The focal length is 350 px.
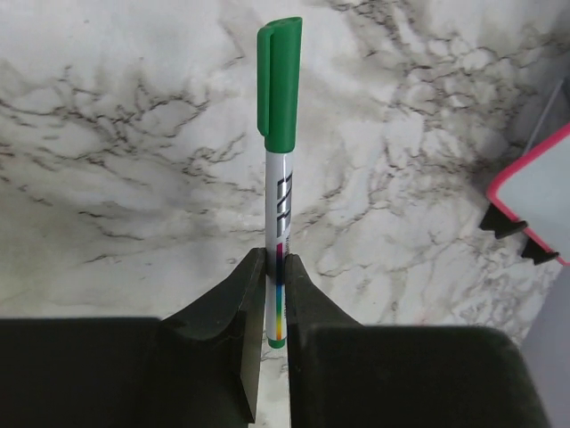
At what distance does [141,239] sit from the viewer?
0.162 meters

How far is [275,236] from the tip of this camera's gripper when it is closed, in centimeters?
1.6

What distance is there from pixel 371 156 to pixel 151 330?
0.212 meters

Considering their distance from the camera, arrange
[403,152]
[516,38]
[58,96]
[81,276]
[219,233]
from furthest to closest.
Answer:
1. [516,38]
2. [403,152]
3. [219,233]
4. [81,276]
5. [58,96]

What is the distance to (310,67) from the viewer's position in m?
0.181

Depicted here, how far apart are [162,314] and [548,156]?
0.298 meters

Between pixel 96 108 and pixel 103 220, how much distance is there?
0.047 m

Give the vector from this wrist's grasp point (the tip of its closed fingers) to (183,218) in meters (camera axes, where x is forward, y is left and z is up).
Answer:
(0.021, 0.044, 0.019)

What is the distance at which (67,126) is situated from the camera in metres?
0.130

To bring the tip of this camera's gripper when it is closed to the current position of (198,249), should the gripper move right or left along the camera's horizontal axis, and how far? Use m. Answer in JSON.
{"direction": "left", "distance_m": 0.040}

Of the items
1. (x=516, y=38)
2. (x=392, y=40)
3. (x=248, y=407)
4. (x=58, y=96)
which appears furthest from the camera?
(x=516, y=38)

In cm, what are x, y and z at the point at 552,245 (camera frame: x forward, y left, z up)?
(41.9, -32.3, -3.3)

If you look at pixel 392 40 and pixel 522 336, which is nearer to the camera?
pixel 392 40

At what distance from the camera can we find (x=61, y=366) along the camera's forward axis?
3.2 centimetres

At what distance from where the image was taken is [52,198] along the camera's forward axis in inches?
5.34

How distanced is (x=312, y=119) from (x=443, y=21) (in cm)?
11.9

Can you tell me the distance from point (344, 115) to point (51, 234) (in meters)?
0.159

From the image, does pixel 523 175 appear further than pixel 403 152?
Yes

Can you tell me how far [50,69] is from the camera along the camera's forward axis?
0.398 ft

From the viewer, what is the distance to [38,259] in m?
0.140

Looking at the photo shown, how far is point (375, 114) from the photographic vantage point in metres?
0.219

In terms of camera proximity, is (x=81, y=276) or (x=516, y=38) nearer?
(x=81, y=276)

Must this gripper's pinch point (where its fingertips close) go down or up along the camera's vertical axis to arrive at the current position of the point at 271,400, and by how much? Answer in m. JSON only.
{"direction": "down", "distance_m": 0.119}

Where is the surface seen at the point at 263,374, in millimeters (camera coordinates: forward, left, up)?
(246, 17, -110)

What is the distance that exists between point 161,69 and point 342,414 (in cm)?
14.7

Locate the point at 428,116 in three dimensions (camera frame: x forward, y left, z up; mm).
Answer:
(250, -102, 73)

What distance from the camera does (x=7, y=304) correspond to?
5.51 inches
